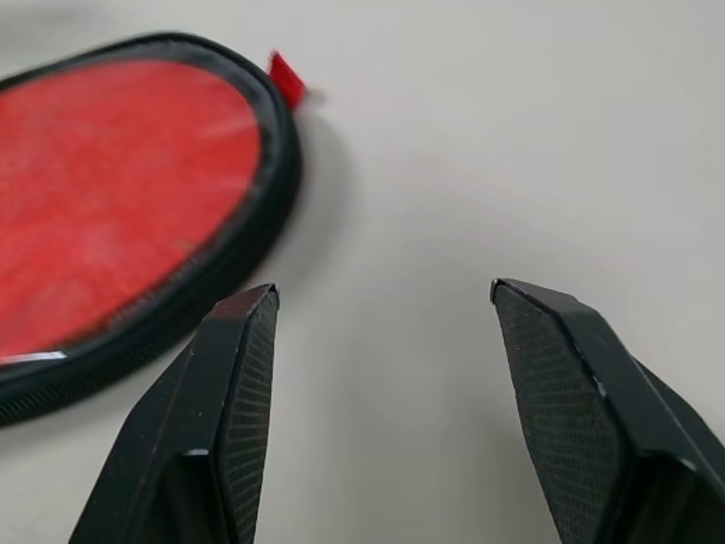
What distance is the case located at (59, 213) from the camera at? -> roughly 7.6 inches
Which sits closer to the camera, the spot at (160, 320) or the spot at (621, 529), in this frame? -> the spot at (621, 529)
How distant is the spot at (17, 464) from the case located at (59, 213)? -> roughly 3.4 inches
Check if the spot at (17, 464) is closer to camera than the spot at (597, 336). (Y/N) -> N
